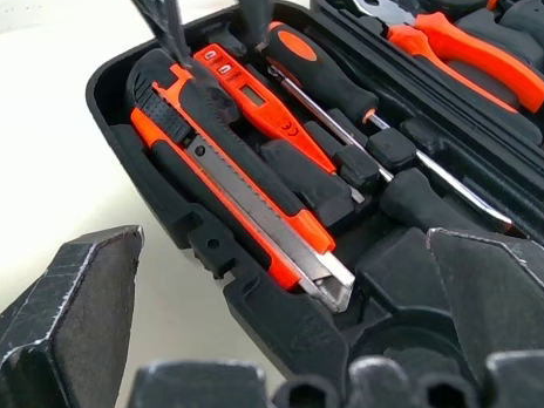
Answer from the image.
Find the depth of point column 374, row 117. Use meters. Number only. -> 0.231
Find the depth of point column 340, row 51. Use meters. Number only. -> 0.256
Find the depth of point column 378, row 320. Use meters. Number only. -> 0.172
